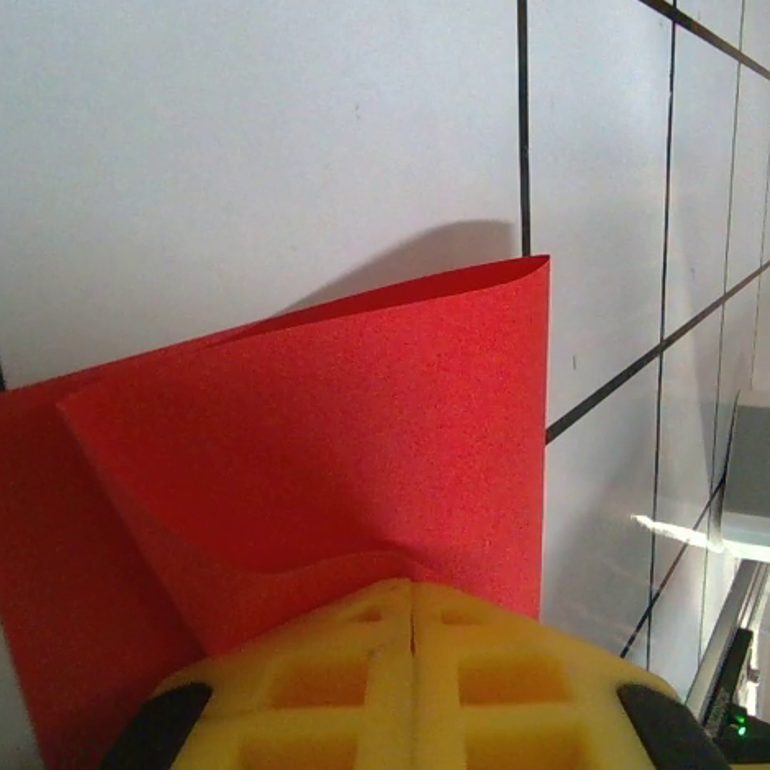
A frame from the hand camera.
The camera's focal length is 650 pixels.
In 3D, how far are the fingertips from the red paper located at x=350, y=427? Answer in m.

0.030 m from the fingertips.

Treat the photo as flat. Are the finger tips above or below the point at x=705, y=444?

In the photo, the finger tips are below the point at x=705, y=444.

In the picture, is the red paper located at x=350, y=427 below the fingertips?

No.

